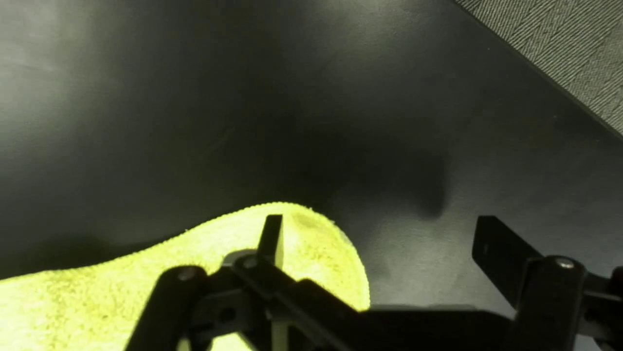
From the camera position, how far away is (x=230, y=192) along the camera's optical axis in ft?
0.605

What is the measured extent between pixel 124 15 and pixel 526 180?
0.217m

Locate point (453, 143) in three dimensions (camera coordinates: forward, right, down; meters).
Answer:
(0.183, 0.072, -0.017)

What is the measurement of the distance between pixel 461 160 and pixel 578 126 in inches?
2.43

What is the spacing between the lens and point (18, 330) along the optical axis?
0.545ft

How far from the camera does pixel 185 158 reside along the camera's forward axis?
18.1cm

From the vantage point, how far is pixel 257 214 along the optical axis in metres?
0.181

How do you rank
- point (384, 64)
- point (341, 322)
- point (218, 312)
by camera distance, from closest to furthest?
point (341, 322) → point (218, 312) → point (384, 64)

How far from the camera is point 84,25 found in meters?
0.169

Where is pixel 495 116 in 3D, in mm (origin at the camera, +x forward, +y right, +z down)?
(182, 93, -31)

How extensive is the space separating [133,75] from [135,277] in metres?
0.099

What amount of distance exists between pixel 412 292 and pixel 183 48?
0.567 ft

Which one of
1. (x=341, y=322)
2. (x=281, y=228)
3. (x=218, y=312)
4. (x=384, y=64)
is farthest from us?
(x=384, y=64)

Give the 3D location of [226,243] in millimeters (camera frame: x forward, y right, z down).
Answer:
(180, -43, 33)

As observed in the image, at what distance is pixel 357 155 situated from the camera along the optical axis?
7.22 inches

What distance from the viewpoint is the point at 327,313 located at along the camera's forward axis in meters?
0.085

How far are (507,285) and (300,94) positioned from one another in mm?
122

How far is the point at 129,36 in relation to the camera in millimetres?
171

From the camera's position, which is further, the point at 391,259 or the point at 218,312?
the point at 391,259

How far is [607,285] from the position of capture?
111 mm

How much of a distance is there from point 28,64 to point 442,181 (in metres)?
0.212

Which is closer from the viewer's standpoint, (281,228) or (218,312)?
(218,312)

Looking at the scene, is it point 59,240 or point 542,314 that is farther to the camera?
point 59,240
